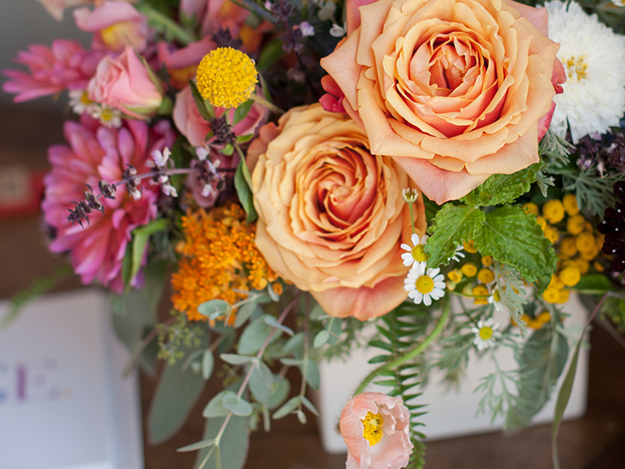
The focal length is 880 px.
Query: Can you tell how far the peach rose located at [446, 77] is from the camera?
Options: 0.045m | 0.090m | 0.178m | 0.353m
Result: 0.353m
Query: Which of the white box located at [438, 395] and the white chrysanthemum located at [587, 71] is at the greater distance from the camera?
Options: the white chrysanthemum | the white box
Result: the white box
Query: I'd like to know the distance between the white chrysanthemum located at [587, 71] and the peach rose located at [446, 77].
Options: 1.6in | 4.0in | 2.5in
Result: 2.5in
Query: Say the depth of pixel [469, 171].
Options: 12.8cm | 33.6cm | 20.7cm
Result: 33.6cm
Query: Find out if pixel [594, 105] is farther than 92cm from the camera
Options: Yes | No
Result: No
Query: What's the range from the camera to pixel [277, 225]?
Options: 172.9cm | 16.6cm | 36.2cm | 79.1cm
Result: 36.2cm
